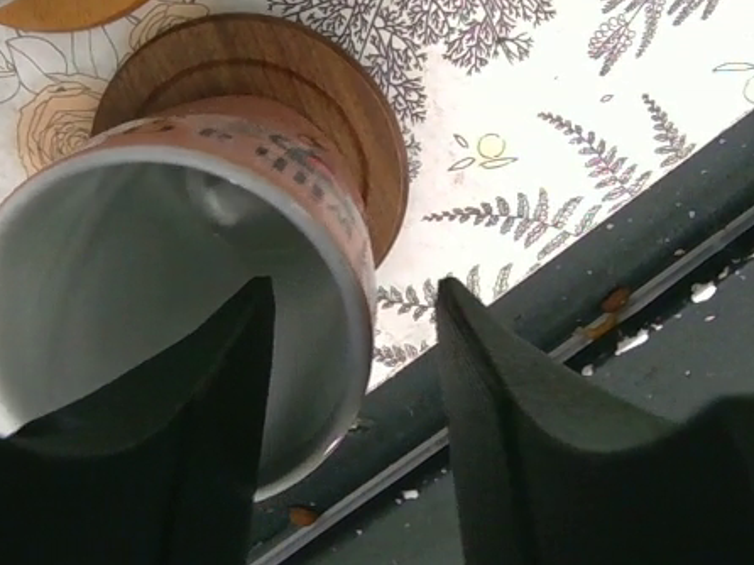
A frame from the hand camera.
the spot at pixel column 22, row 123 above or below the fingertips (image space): Above
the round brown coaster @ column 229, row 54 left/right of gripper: Left
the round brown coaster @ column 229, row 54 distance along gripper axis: 2.8 in
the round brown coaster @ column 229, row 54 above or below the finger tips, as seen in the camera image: Above
